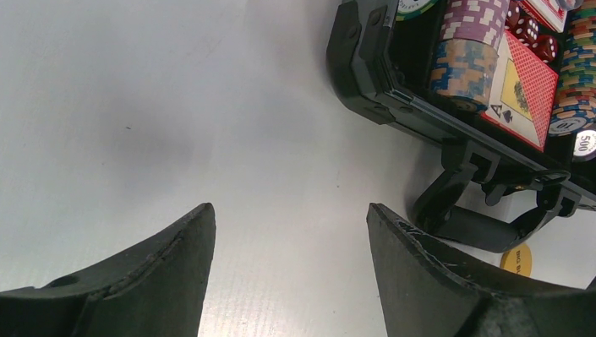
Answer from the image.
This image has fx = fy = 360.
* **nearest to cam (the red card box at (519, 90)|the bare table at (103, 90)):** the bare table
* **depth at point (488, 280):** 70 millimetres
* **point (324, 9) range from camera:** 199 millimetres
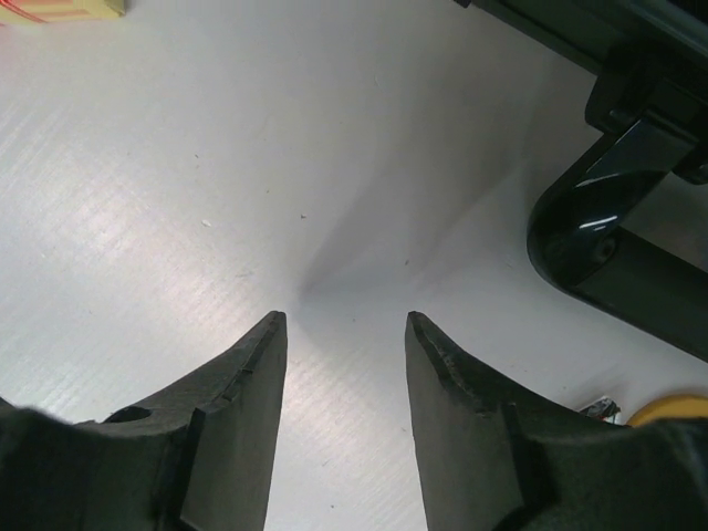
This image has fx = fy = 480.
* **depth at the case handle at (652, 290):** 145 millimetres
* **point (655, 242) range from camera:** 161 millimetres
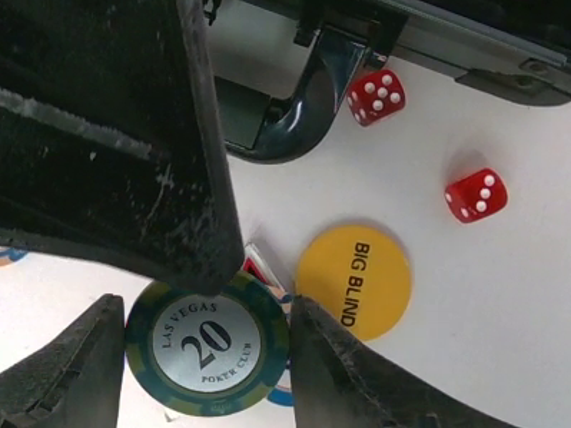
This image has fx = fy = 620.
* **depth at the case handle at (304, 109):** 236 millimetres
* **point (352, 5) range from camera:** 221 millimetres
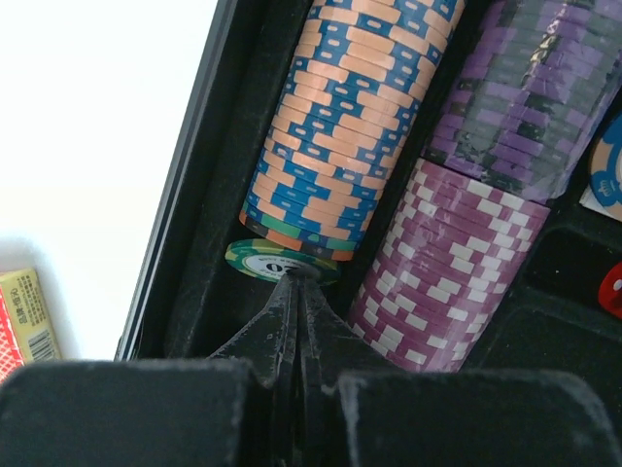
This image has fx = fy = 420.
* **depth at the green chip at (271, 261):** 130 millimetres
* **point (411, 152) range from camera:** 133 millimetres
